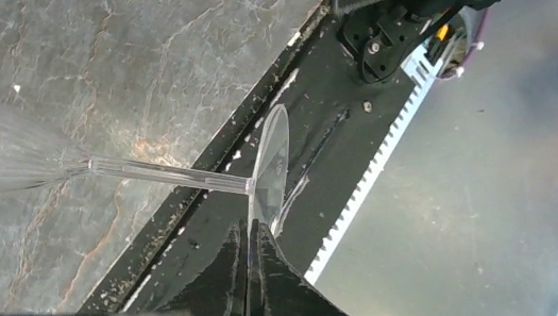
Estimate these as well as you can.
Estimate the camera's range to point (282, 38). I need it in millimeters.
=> Roughly 398 mm
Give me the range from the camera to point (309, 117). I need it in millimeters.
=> Roughly 407 mm
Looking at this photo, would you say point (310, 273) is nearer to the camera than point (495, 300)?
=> Yes
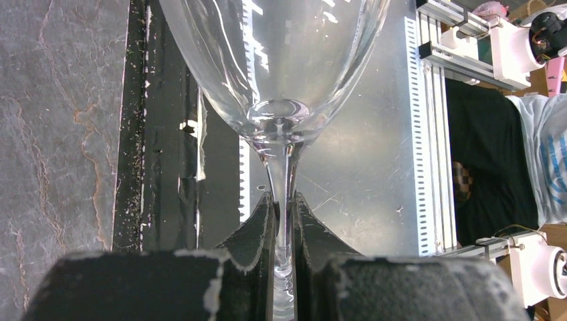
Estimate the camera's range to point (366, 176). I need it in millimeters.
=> Roughly 486 mm
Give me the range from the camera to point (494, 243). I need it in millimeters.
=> Roughly 636 mm
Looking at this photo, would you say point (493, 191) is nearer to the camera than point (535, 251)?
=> No
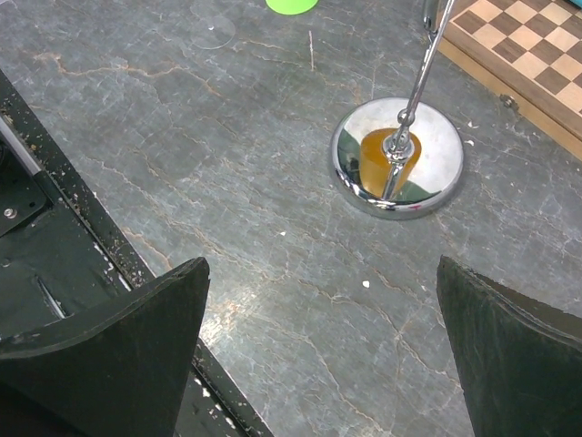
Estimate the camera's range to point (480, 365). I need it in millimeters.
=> Roughly 104 mm
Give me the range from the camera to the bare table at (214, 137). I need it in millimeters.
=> Roughly 462 mm
